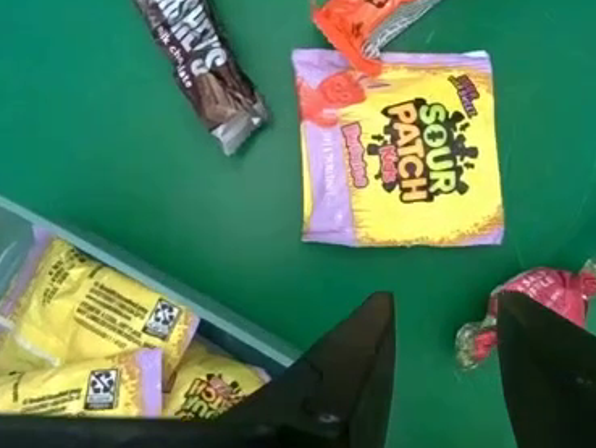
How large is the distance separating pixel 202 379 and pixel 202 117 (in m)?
0.09

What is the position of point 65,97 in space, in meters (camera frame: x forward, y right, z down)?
(0.219, -0.089, -0.049)

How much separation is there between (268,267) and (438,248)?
6.9 cm

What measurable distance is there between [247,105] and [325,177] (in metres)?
0.04

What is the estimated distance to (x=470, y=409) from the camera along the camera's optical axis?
205mm

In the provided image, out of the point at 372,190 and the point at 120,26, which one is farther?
the point at 120,26

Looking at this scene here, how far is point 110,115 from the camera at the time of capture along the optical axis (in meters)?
0.22

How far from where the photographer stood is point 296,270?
0.21 meters

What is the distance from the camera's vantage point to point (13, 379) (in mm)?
194

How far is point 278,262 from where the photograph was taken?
21.2cm

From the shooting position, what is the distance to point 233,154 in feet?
0.70

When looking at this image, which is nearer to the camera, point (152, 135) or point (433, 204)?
point (433, 204)

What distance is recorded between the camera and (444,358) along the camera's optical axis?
20.6 centimetres

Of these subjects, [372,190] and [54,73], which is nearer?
[372,190]

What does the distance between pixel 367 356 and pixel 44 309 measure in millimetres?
164

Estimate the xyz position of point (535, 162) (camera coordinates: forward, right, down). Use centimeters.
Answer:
(20.5, 9.8, -2.6)

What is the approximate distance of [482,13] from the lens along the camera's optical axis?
0.21m

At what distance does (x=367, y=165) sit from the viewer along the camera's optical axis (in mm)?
197

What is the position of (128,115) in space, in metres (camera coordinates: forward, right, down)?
(0.217, -0.065, -0.042)

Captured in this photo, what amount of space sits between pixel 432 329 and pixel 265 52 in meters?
0.13

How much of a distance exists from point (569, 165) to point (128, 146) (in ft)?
0.58
